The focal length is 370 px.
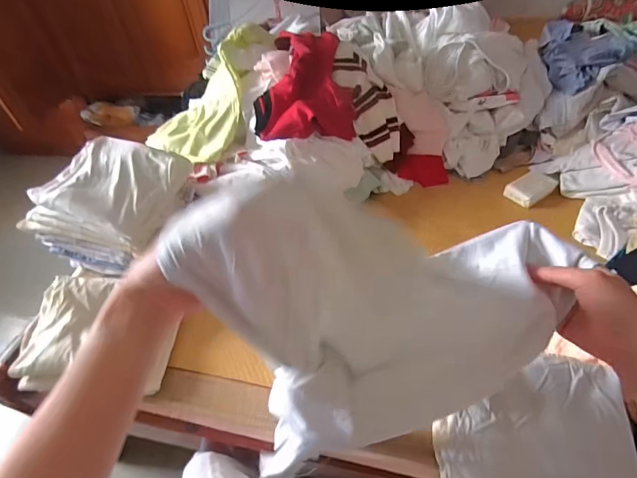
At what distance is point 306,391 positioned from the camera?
31.4 cm

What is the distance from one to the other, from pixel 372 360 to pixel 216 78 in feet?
2.72

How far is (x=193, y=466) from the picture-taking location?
533 millimetres

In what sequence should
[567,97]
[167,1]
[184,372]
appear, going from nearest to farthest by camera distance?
[184,372] < [567,97] < [167,1]

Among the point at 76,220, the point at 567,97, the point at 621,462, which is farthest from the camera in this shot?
the point at 567,97

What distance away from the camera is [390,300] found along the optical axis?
1.087 feet

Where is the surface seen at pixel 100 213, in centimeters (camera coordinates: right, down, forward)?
(-38.9, -4.6, 66.3)

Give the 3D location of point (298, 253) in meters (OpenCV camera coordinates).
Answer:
(-0.015, 0.010, 0.267)

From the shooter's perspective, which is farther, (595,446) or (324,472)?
(324,472)

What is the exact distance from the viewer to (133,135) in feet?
5.30

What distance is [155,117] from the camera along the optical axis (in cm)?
161.0

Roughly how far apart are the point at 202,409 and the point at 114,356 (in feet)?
1.23

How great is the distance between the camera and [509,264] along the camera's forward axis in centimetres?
35.9

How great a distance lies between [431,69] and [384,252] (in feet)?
2.52

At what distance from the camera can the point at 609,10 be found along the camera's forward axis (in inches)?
52.07

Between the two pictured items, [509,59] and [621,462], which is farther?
[509,59]

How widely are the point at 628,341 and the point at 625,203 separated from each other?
62.8cm

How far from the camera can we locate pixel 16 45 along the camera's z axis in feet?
4.42

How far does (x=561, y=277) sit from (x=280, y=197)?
0.26 m

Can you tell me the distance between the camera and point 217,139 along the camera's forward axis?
836 mm

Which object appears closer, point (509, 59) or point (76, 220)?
point (76, 220)

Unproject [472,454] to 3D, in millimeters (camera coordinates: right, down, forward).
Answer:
(193, 270, 467)

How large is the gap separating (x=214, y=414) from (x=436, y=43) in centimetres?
94.5
